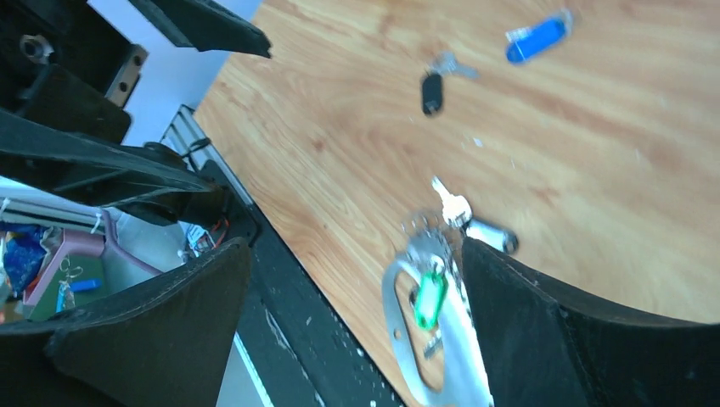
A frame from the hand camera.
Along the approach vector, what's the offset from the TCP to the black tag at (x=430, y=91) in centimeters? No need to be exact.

around 24 cm

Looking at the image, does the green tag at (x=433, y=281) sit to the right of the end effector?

yep

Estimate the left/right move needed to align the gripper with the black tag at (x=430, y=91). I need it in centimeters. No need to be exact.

right: 8 cm

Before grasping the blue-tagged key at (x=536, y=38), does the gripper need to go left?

nope

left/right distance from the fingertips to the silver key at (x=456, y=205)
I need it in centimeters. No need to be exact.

right: 9 cm

